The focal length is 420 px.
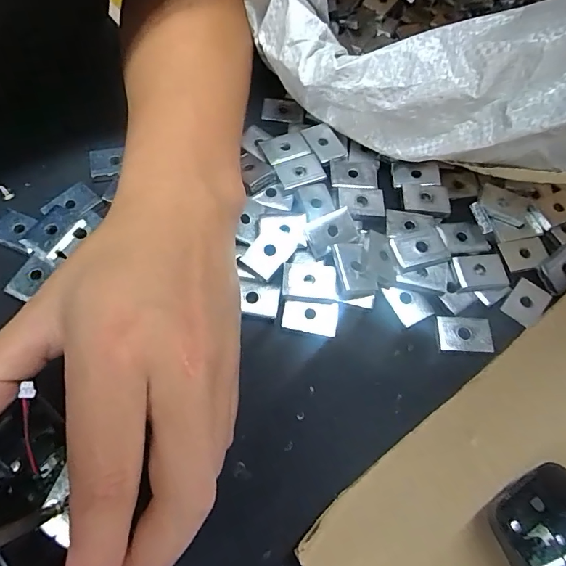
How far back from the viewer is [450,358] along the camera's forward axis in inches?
8.52

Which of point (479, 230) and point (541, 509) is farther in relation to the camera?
point (479, 230)

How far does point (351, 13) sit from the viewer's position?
0.310 meters

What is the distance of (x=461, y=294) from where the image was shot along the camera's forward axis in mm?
232

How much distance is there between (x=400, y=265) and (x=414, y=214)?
0.036m

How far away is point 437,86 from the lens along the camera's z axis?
0.218m

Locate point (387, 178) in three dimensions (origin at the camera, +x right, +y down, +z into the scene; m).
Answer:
(0.064, -0.064, 0.261)

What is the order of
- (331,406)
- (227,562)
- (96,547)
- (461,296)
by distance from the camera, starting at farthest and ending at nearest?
(461,296)
(331,406)
(227,562)
(96,547)

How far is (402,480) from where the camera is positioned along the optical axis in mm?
185

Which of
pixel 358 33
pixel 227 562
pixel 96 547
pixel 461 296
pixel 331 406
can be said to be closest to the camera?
pixel 96 547

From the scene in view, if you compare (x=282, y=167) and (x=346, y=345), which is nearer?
(x=346, y=345)

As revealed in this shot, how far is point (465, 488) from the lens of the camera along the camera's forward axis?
18.8cm

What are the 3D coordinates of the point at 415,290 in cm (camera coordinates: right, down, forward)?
(7.1, 0.4, 22.7)

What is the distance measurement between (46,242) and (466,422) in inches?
8.94

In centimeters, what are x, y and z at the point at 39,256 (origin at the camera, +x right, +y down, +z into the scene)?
(-12.7, -1.4, 22.2)

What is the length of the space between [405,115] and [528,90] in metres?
0.058

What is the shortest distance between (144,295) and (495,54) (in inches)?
7.80

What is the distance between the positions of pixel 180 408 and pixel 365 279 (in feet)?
0.403

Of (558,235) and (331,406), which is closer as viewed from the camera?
(331,406)

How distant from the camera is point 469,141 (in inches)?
8.92

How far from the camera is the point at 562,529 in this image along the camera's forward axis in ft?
0.595

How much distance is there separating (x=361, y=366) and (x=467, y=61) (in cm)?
16.4

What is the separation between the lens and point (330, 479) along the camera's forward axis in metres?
0.188
